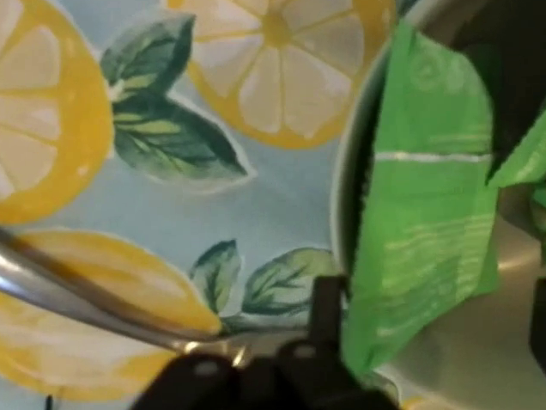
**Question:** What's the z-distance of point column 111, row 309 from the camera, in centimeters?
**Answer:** 22.2

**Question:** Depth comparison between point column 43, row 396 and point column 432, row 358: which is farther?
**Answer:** point column 43, row 396

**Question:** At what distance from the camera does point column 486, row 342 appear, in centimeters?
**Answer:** 21.1

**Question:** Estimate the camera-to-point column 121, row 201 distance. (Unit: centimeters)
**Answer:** 21.8

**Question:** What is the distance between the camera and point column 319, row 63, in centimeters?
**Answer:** 21.1

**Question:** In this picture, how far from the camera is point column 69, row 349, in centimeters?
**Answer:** 23.0

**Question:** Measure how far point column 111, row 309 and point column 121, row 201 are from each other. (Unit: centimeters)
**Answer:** 3.8

